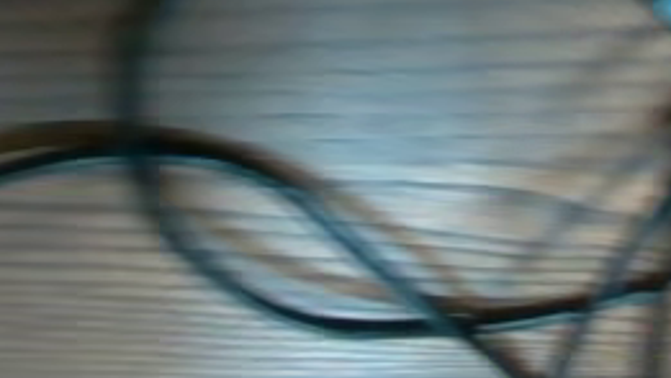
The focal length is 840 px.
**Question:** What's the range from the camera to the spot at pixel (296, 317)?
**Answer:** about 217 mm

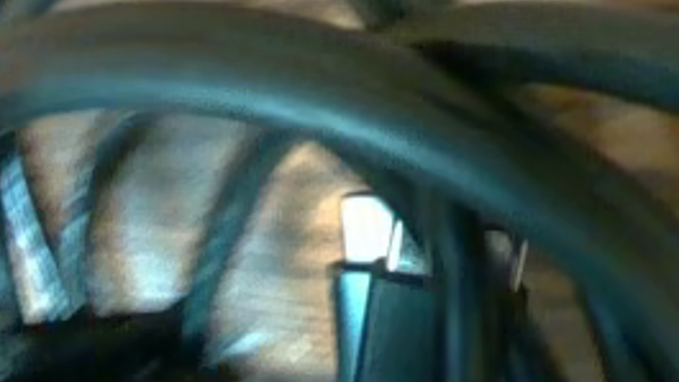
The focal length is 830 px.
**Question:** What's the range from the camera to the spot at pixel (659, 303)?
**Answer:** about 69 mm

